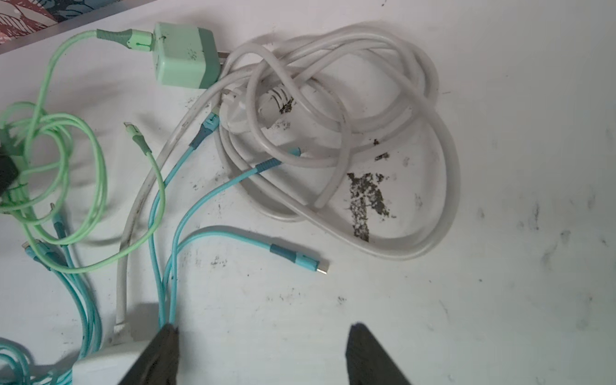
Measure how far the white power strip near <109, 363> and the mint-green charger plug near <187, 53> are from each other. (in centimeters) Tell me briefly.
Best guess: 20.4 centimetres.
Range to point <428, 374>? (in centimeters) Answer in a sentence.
The camera is 18.8 centimetres from point <428, 374>.
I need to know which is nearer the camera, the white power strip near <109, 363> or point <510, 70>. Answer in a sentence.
The white power strip near <109, 363> is nearer.
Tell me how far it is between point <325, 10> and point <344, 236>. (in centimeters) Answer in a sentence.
My estimate is 16.9 centimetres.
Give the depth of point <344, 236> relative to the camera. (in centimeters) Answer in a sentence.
Its depth is about 20.2 centimetres.
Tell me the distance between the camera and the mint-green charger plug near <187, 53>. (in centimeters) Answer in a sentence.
The mint-green charger plug near <187, 53> sits about 22.3 centimetres away.
